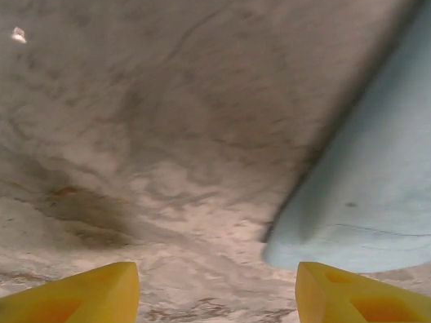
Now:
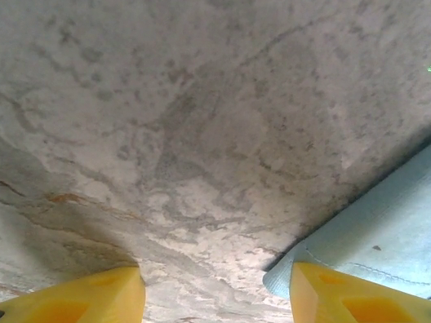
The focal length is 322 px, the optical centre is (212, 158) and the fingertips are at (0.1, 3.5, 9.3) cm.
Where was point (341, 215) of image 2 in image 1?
[309, 178]
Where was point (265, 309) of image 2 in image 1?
[278, 284]
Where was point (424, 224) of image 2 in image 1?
[387, 174]
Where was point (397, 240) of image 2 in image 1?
[368, 194]
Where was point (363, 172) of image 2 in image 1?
[312, 134]
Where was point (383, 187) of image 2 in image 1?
[337, 147]
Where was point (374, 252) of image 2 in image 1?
[351, 209]
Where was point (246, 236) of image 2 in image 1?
[229, 209]
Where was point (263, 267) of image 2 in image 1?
[257, 239]
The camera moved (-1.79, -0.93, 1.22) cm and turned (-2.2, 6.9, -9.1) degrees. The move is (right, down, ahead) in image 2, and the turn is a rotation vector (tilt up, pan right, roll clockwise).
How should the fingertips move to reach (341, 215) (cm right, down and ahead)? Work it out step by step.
Same point in image 1: (309, 178)
Lens distortion: small
With the camera's turn undone = (309, 178) rotated by (2.2, -6.9, 9.1) degrees = (265, 177)
Disparity in x = 265 − 341 = -76 px
Pixels from centre = 265 − 212 = 53 px
Depth = (focal length × move right − pixels from centre × move ahead) / disparity = (322 × (-1.79) − 53 × 1.22) / (-76) = (-576.38 − 64.66) / (-76) = -641.04 / (-76) = 8.4 cm
Right of the camera = (x − centre x) × depth / focal length = (341 − 212) × 8.4 / 322 = 3.4 cm
Down from the camera = (y − centre y) × depth / focal length = (215 − 158) × 8.4 / 322 = 1.5 cm
From the fingertips = (right, down, depth) − fingertips = (3.4, 1.5, 8.4) − (0.1, 3.5, 9.3) = (3.3, -2.0, -0.9) cm
If I closed now, would that point be between the fingertips? no
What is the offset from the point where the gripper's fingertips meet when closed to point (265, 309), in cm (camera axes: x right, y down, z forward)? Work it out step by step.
Same point in image 1: (278, 284)
Lens distortion: small
With the camera's turn undone = (278, 284) rotated by (2.2, -6.9, 9.1) degrees = (219, 274)
Disparity in x = 219 − 265 = -46 px
Pixels from centre = 219 − 212 = 7 px
Depth = (focal length × move right − pixels from centre × move ahead) / disparity = (322 × (-1.79) − 7 × 1.22) / (-46) = (-576.38 − 8.54) / (-46) = -584.92 / (-46) = 12.7 cm
Right of the camera = (x − centre x) × depth / focal length = (265 − 212) × 12.7 / 322 = 2.1 cm
Down from the camera = (y − centre y) × depth / focal length = (309 − 158) × 12.7 / 322 = 6.0 cm
From the fingertips = (right, down, depth) − fingertips = (2.1, 6.0, 12.7) − (0.1, 3.5, 9.3) = (2.0, 2.5, 3.4) cm
If I closed now, would that point be between the fingertips? no
